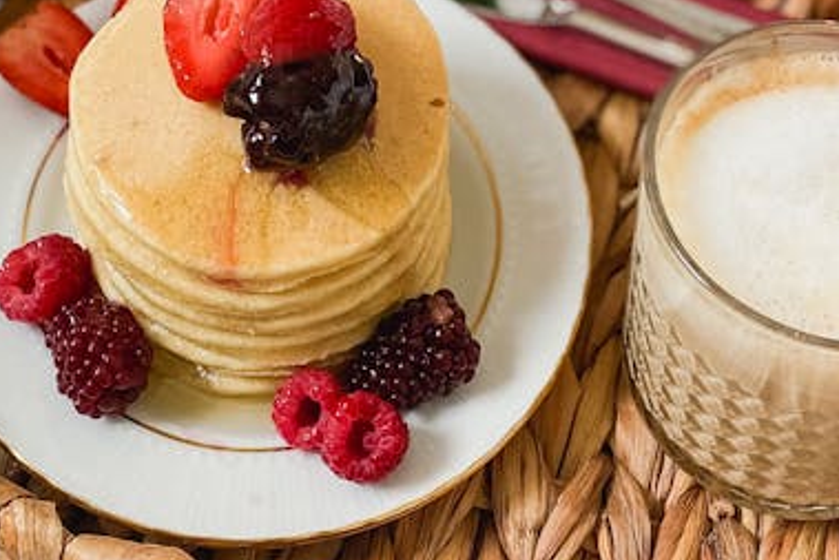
What is the depth value of the white plate at pixel (233, 439)?
Answer: 77.9 centimeters
Does the pancake at pixel (242, 220) sit beyond the 50 centimeters mark from the camera?
Answer: Yes
Tell me if point (423, 122) is beyond 100 centimeters from the camera.
Answer: No
What's the distance from my viewpoint to point (755, 406)?
Answer: 76.3 centimeters
